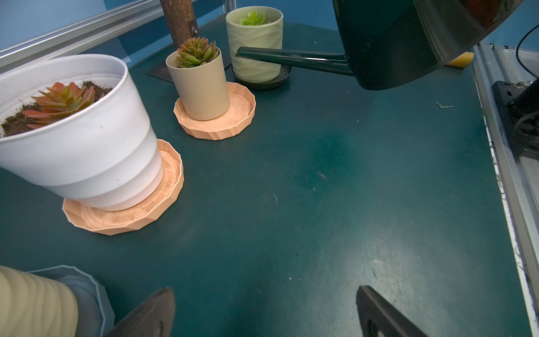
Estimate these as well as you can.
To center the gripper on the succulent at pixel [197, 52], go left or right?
left
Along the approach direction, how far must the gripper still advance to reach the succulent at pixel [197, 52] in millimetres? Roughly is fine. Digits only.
253
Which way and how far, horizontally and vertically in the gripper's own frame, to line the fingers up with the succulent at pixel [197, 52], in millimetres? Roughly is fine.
98 left / 118 up
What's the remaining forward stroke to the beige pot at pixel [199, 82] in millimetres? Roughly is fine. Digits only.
244
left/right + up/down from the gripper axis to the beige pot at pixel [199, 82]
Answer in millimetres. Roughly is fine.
98 left / 82 up
